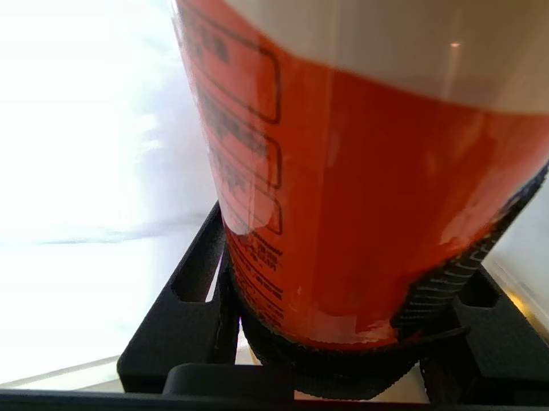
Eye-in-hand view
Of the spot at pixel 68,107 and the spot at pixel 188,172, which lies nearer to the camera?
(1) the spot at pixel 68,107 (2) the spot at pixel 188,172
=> (1) the spot at pixel 68,107
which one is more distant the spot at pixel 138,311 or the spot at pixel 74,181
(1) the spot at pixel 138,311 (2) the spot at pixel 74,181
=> (1) the spot at pixel 138,311
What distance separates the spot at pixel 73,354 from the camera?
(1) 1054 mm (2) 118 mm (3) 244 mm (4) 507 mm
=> (4) 507 mm
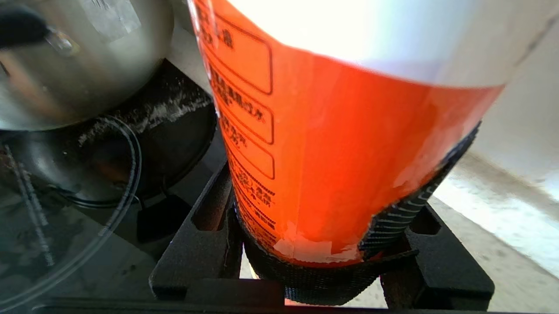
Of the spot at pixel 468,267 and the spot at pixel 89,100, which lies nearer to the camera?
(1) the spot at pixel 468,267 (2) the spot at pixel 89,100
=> (1) the spot at pixel 468,267
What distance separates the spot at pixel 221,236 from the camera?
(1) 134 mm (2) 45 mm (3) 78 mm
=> (3) 78 mm
